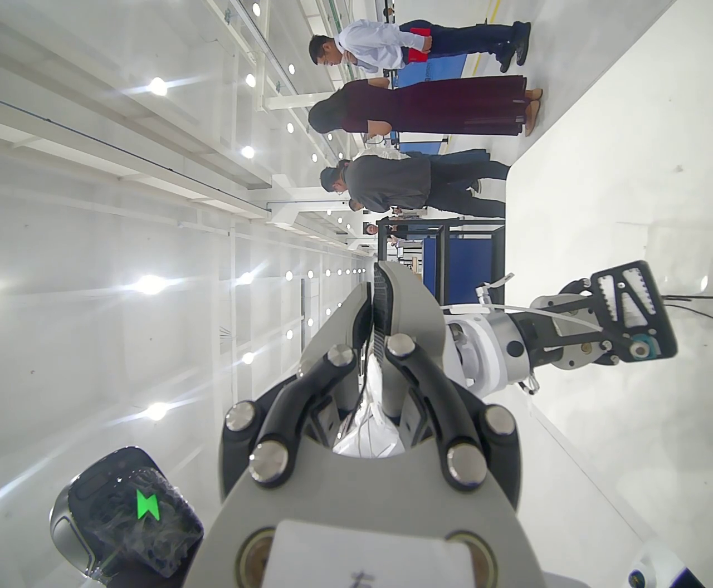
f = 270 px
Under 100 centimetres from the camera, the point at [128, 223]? No
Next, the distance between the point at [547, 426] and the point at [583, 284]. Around 0.419 metres, point to point.
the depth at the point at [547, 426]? The camera is 0.532 metres from the point at [547, 426].
